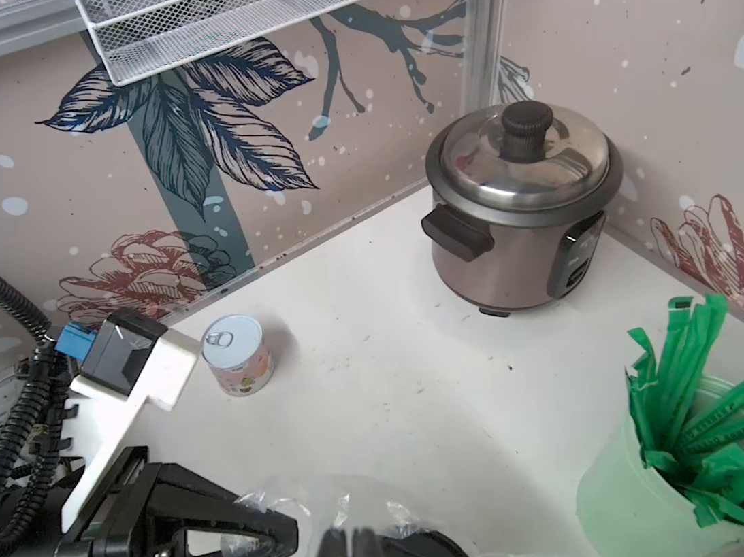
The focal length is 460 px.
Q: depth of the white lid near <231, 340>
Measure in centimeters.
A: 54.5 cm or so.
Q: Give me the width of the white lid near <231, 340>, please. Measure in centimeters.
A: That'd be about 7.0 cm.
